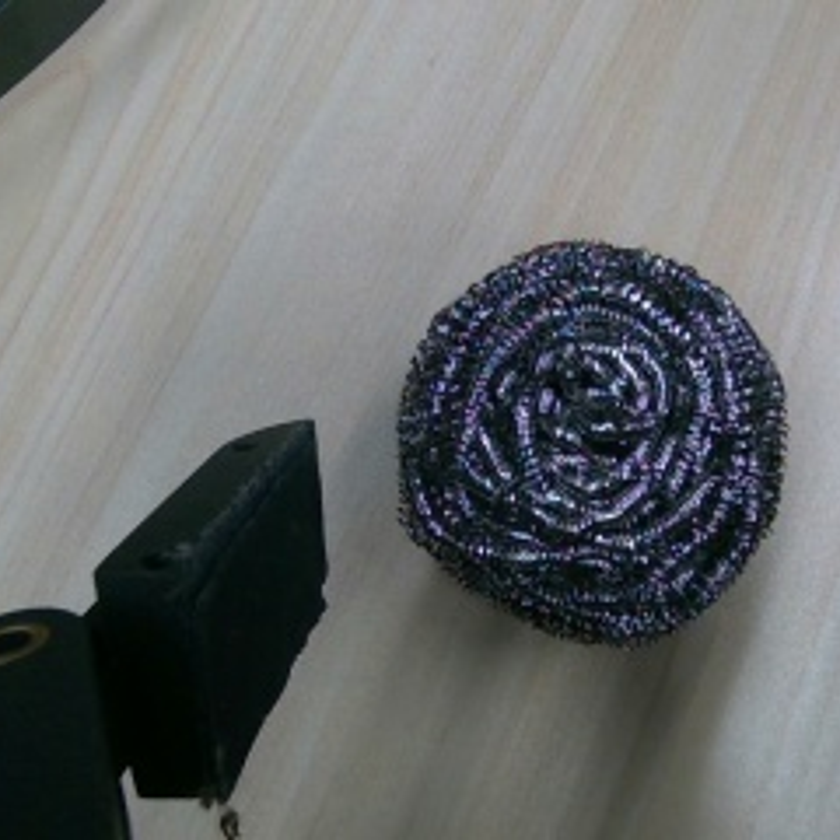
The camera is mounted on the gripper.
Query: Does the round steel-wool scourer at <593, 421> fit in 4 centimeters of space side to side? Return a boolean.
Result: False
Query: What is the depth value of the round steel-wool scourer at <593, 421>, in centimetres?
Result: 10.2 centimeters
